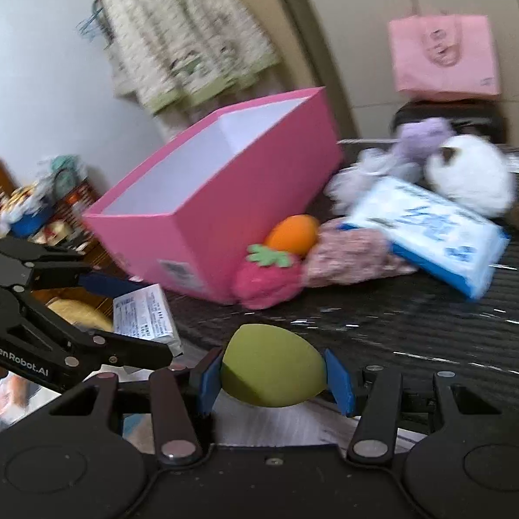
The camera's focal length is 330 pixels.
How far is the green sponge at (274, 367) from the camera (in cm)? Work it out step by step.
Real size ~ 3.5 cm
Opposite edges: (270, 407), (279, 327)
Size in pixels = sqrt((279 - 270)**2 + (407 - 327)**2) = 81 px
Depth = focal length * real size / size in pixels = 330 * 3.5 / 81 = 14.3 cm
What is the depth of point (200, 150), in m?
0.47
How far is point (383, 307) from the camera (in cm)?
23.7
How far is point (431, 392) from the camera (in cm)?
8.0
